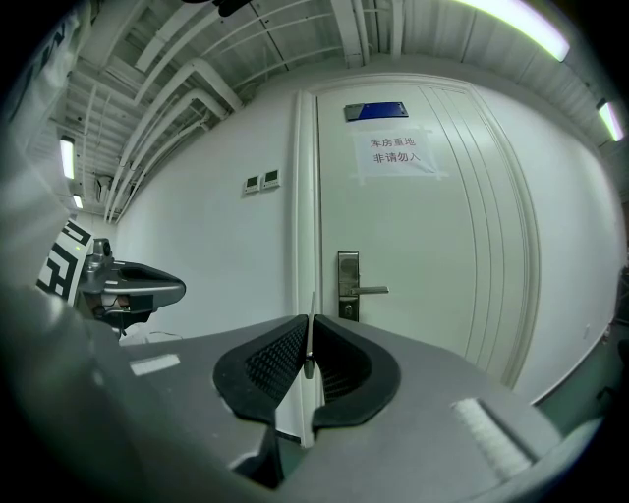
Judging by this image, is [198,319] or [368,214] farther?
[198,319]

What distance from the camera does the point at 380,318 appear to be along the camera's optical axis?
1.406 ft

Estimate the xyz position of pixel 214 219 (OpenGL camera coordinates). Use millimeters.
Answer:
(-526, 146, -698)

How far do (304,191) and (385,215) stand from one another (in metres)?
0.304

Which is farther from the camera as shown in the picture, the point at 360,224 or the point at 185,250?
the point at 185,250

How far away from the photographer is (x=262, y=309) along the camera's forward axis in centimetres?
56.1

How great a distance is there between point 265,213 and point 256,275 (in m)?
0.261

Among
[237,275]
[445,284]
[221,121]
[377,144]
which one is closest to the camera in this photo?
[445,284]

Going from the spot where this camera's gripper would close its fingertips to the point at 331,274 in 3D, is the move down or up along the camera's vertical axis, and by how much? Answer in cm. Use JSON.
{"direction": "down", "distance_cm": 4.0}

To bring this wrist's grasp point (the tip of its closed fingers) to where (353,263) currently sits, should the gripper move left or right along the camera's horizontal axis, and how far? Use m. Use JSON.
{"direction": "right", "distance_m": 0.134}

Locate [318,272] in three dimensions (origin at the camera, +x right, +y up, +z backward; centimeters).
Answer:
(1.8, -8.9, -50.7)

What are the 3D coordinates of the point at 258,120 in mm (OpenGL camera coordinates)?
(-324, 751, -691)

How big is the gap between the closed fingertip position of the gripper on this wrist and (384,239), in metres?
0.422

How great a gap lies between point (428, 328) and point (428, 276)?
0.174 m

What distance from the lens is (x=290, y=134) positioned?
1.980ft

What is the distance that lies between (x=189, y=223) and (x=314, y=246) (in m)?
0.861

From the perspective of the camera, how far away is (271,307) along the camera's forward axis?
549 mm

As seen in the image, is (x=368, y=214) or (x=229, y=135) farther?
(x=229, y=135)

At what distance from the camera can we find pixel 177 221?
851 mm

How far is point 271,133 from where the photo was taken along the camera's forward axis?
0.642 meters

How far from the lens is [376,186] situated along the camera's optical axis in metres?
0.469

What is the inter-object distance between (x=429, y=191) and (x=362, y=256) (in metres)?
0.330

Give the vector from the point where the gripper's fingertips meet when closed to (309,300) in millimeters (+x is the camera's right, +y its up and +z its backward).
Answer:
(-9, -132, -391)

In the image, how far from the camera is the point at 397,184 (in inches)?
17.62

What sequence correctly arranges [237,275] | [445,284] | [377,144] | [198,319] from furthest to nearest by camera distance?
1. [198,319]
2. [237,275]
3. [377,144]
4. [445,284]

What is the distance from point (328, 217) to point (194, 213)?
85.2 cm

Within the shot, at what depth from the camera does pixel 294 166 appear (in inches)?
21.93
